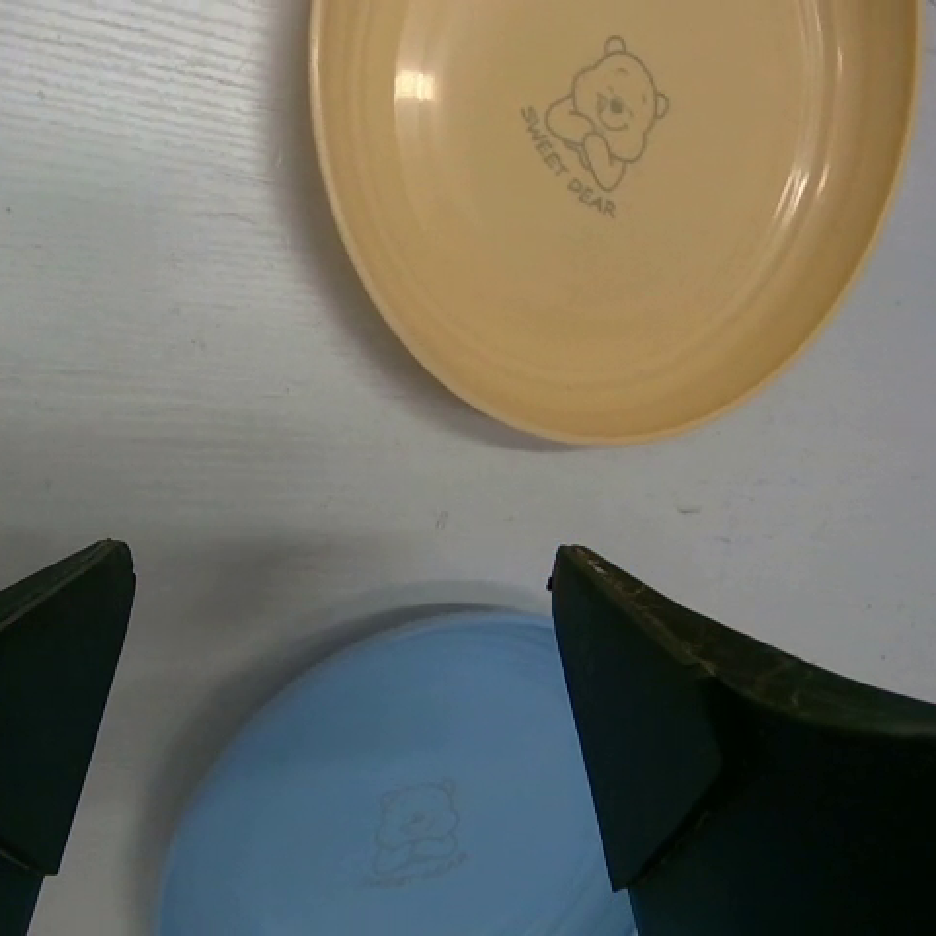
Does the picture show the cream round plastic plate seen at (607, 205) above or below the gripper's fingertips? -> above
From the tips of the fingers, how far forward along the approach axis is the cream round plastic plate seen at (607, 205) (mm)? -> roughly 137 millimetres
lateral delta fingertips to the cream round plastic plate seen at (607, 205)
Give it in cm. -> right 8 centimetres
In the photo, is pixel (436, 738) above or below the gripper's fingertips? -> below
